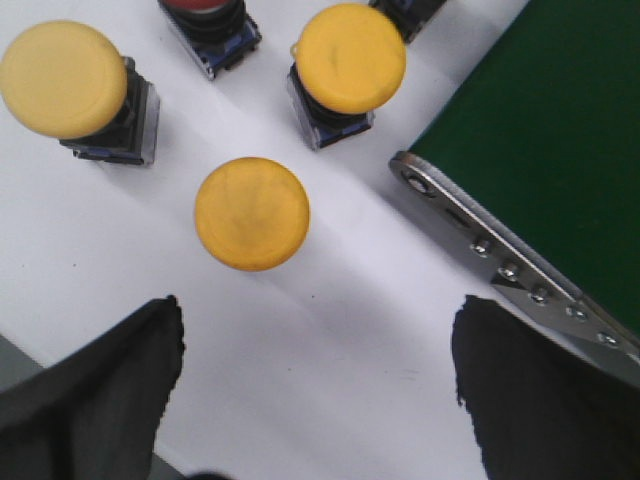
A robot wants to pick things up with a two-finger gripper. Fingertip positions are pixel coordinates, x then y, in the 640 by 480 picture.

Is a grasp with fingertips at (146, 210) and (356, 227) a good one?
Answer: Yes

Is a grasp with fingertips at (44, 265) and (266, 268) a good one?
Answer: No

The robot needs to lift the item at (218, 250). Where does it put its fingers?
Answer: [[177, 246], [326, 190]]

